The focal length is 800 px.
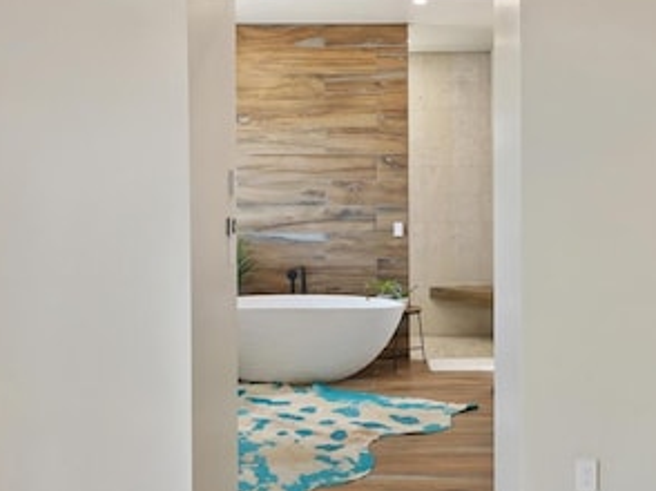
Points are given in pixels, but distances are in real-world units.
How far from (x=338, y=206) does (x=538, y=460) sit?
3649mm

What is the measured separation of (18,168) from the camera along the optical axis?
8.86 ft

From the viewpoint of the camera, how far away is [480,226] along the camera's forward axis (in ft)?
24.1

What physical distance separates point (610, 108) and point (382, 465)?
79.0 inches

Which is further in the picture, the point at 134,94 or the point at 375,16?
the point at 375,16

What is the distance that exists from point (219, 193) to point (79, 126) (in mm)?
570

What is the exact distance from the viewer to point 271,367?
5.29m

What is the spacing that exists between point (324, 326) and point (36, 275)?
106 inches

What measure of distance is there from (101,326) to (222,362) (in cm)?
56

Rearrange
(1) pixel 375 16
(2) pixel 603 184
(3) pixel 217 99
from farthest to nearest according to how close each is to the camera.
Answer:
(1) pixel 375 16, (3) pixel 217 99, (2) pixel 603 184

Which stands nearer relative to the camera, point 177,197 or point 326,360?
point 177,197

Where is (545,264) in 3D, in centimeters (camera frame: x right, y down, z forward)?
(72, 6, 257)

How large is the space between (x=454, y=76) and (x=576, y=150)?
4873mm

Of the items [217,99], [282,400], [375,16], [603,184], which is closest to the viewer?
[603,184]

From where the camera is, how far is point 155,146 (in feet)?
8.72

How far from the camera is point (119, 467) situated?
272 centimetres

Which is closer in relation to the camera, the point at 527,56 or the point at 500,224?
the point at 527,56

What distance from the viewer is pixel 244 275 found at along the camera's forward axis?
6.07 meters

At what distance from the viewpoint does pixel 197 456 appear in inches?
108

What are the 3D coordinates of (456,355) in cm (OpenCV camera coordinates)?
(104, 88, 639)

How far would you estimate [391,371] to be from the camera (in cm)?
573

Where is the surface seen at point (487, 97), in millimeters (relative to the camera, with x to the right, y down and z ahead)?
(1469, -1360, 7203)

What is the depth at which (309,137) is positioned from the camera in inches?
238
